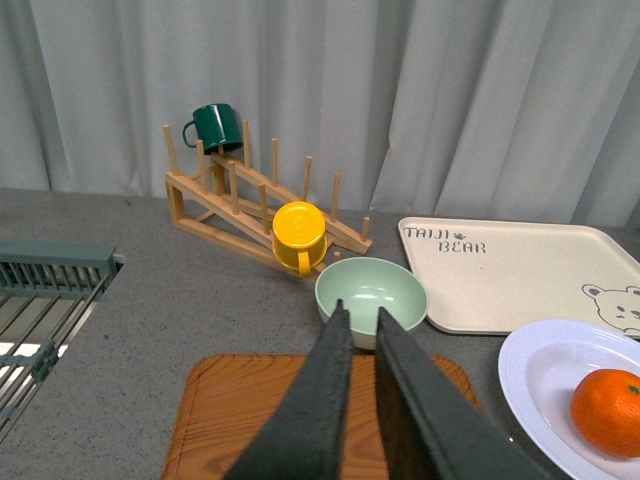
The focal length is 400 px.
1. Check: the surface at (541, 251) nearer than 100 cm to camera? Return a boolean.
True
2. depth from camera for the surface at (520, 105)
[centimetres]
Roughly 64.5 cm from the viewpoint.
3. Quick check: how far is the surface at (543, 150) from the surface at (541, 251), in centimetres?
~17.7 cm
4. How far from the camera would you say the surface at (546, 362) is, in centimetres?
That's 46.2 cm.
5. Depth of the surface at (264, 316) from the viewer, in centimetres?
It's roughly 51.9 cm from the lens.
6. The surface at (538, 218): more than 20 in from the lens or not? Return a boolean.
True
